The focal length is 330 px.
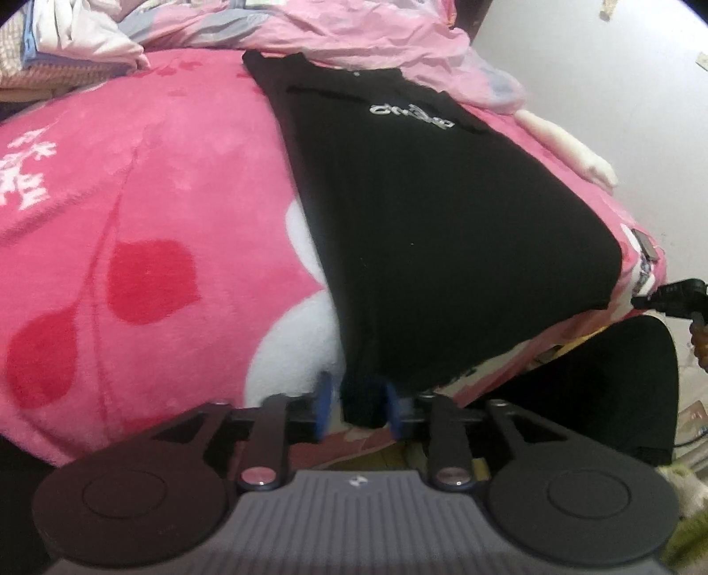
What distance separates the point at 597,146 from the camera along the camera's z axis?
1222 millimetres

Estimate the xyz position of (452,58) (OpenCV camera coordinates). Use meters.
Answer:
(0.238, -0.596, 0.621)

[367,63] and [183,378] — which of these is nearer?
[183,378]

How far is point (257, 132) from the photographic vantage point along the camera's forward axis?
0.242 m

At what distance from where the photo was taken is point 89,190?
0.468ft

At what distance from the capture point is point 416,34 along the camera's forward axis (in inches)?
23.19

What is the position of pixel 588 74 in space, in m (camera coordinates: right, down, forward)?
(1.247, -1.219, 1.106)

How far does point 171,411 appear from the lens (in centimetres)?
12.0

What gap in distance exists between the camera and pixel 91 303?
4.50 inches

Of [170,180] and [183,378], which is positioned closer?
[183,378]

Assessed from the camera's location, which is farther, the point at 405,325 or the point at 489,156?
the point at 489,156

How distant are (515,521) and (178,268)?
159 mm

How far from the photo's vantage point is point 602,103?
1111 mm

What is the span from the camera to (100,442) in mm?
101

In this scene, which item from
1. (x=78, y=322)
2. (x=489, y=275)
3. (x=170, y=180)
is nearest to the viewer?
(x=78, y=322)

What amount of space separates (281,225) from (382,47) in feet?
2.056

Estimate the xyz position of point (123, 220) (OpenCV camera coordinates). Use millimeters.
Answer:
(-125, -44, 142)

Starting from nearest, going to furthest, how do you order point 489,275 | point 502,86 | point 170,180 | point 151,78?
1. point 170,180
2. point 489,275
3. point 151,78
4. point 502,86

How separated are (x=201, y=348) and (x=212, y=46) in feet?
2.160

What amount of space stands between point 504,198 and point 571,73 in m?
1.796

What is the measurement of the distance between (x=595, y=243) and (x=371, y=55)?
1.819 ft

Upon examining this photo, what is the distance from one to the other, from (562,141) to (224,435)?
0.904 m

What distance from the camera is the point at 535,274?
243 millimetres
